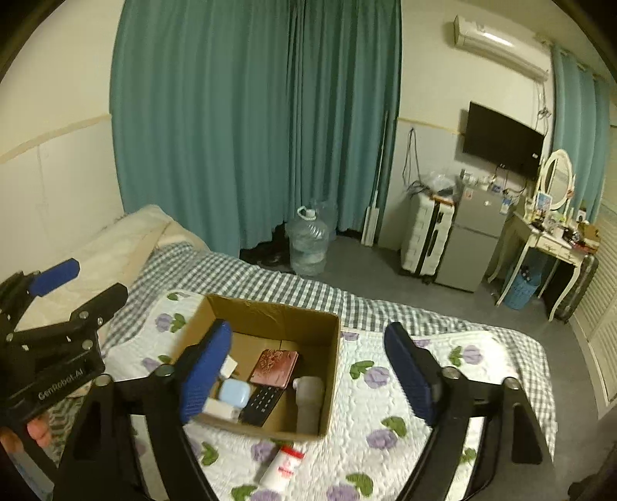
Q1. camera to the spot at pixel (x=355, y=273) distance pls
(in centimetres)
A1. 180

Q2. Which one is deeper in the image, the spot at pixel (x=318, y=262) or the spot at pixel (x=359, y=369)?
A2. spot at pixel (x=318, y=262)

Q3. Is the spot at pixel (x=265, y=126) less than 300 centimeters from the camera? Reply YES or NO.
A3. YES

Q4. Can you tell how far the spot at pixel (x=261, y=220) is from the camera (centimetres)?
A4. 191

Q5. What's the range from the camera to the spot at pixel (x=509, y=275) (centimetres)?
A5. 140

